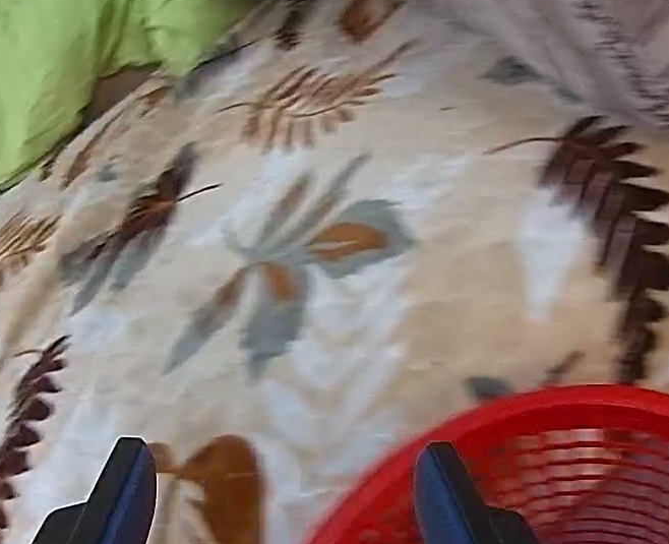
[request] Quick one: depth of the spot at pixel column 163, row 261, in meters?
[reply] 0.433
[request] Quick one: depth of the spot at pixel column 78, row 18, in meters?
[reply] 0.705
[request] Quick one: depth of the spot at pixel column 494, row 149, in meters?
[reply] 0.356
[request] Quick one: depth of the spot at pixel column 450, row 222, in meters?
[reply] 0.332
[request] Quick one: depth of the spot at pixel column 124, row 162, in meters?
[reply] 0.560
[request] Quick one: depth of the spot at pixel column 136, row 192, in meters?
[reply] 0.534
